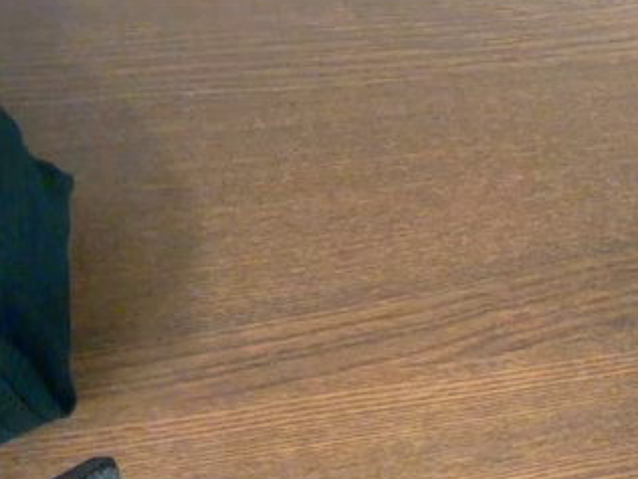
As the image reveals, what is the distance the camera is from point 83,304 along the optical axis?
0.334 metres

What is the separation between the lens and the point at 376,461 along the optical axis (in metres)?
0.281

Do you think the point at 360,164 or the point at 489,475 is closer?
the point at 489,475

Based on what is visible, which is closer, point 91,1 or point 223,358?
point 223,358

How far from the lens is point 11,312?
262 millimetres

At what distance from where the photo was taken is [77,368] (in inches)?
12.54

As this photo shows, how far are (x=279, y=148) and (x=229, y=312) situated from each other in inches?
3.80

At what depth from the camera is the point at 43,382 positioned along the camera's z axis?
0.839 ft

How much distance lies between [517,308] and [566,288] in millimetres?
27

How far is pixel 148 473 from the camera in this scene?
29.1 centimetres

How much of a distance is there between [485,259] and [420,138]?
8.2cm

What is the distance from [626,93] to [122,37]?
0.299 metres

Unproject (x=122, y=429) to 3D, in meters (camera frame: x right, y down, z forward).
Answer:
(-0.083, 0.082, 0.302)

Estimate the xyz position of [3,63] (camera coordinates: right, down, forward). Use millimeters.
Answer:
(-174, -99, 414)

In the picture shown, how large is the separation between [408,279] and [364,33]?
16.7 cm

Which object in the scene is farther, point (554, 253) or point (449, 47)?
point (449, 47)

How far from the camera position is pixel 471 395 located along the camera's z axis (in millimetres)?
289

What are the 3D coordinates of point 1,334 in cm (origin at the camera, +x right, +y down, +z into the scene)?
(-10.8, 3.3, 25.2)

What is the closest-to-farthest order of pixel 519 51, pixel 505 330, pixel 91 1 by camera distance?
pixel 505 330
pixel 519 51
pixel 91 1

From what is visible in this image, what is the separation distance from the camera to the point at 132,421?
0.994 ft

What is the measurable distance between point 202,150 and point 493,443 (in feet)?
0.705

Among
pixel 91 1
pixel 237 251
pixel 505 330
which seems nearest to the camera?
pixel 505 330

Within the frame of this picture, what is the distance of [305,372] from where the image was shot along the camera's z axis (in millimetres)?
304
